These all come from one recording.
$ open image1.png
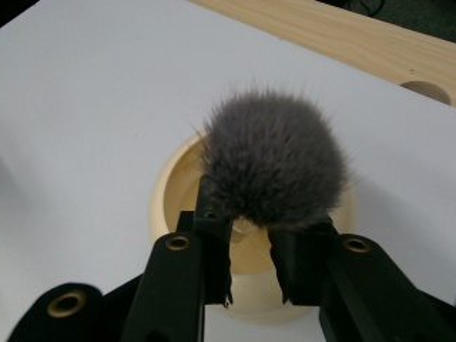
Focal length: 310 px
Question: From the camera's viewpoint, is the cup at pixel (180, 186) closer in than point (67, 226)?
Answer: yes

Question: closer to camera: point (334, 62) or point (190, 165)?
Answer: point (190, 165)

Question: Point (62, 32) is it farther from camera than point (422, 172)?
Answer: yes

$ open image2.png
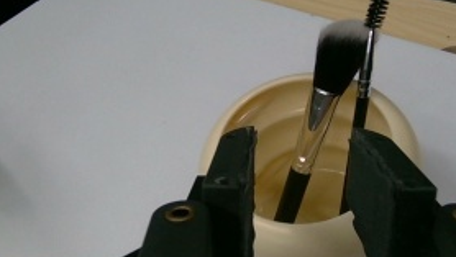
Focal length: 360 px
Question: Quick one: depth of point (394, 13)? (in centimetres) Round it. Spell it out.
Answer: thirty-six centimetres

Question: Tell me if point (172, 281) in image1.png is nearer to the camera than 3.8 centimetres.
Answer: no

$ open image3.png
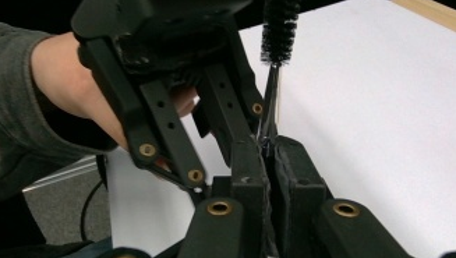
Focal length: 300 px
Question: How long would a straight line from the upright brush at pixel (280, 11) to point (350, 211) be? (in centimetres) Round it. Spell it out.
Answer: six centimetres

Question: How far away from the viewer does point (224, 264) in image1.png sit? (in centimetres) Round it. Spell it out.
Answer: eight centimetres

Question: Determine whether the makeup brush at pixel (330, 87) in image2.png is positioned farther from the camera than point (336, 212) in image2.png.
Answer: no

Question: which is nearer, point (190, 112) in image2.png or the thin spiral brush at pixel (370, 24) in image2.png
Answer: the thin spiral brush at pixel (370, 24) in image2.png

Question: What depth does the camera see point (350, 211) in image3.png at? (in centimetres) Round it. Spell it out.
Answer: seven centimetres

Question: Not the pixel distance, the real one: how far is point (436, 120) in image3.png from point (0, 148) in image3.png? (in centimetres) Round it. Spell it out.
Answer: forty centimetres

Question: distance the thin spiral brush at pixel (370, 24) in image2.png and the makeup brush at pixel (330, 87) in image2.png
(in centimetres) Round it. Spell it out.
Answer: three centimetres

